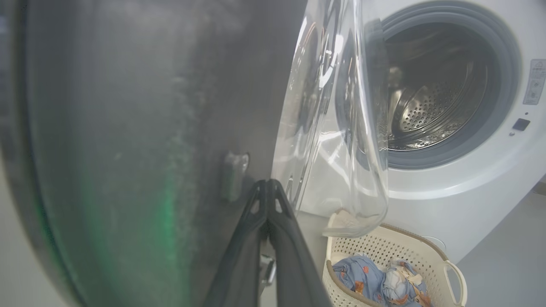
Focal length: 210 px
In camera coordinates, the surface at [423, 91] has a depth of 43.4 cm.
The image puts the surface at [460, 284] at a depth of 42.1 cm.
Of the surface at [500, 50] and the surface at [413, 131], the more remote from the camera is the surface at [413, 131].
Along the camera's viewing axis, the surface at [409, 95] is 44.8 cm out.
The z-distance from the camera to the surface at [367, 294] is 47.2 cm.
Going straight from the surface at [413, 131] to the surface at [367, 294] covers 38.9 cm.
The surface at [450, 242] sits 52.6 cm from the camera.
